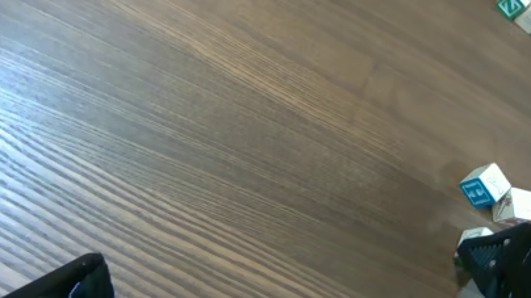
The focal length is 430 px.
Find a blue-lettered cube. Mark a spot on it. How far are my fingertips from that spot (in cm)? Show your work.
Where the fingertips would meet: at (316, 276), depth ≈ 9.5 cm
Blue-lettered cube: at (484, 185), depth ≈ 40.4 cm
Ahead = object depth - fingertip depth = 40.4 - 9.5 = 30.9 cm
Right of the fingertips ≈ 15.6 cm
Down from the fingertips ≈ 2.4 cm
Straight-line distance = √(ahead² + right² + down²) = √(30.9² + 15.6² + 2.4²) = 34.7 cm
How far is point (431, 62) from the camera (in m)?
0.48
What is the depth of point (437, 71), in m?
0.48
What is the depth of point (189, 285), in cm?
29.6
